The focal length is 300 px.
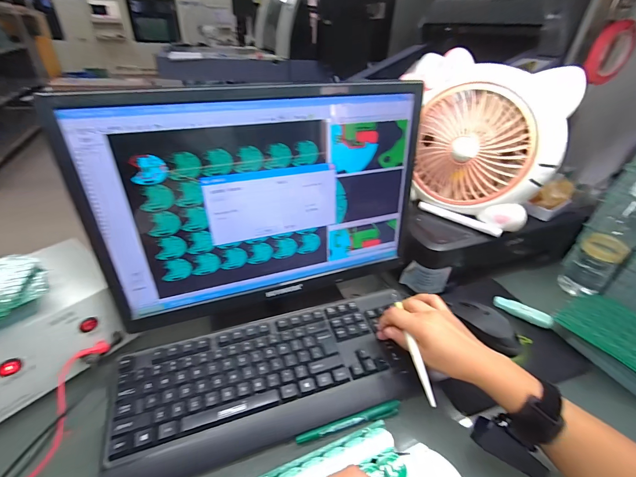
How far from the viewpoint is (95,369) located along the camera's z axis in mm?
399

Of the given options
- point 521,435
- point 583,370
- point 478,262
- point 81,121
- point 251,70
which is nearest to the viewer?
point 81,121

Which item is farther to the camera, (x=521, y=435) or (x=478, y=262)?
(x=478, y=262)

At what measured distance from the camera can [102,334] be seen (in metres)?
0.415

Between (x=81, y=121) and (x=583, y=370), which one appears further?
(x=583, y=370)

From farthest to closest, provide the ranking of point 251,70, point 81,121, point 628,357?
1. point 251,70
2. point 628,357
3. point 81,121

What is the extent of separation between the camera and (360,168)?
1.409 ft

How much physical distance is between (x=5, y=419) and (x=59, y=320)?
12.9 cm

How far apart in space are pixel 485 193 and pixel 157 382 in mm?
572

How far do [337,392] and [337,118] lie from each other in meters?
0.367

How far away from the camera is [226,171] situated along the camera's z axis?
371mm

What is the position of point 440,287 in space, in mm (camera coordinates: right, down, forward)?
(225, 90, 562)

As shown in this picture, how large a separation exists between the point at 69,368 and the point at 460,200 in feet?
2.092

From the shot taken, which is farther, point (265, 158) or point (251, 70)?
point (251, 70)

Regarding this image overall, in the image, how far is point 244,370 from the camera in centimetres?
39.9

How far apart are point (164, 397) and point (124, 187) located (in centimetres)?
25.3

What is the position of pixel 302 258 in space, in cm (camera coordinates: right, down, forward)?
(-2.5, 3.1, 47.4)

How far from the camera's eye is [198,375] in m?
0.390

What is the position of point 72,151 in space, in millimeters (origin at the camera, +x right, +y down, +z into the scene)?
(-249, -88, 306)

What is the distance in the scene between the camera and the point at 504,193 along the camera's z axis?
0.507 metres

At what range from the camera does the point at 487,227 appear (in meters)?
0.535

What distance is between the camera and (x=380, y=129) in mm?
421

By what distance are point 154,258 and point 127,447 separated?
20.9cm
